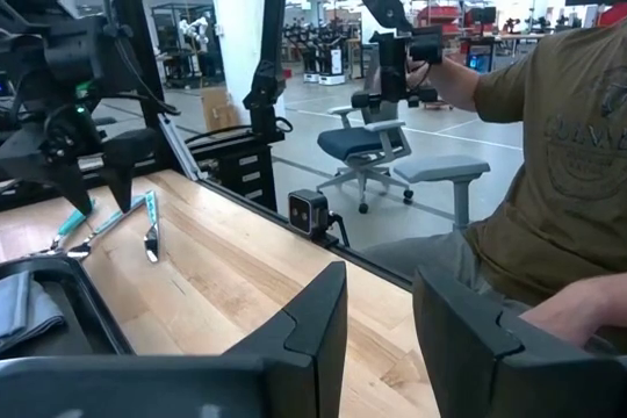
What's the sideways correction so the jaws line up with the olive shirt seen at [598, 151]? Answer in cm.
28.5 centimetres to the right
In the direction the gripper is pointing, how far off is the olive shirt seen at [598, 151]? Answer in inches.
about 13.4 inches
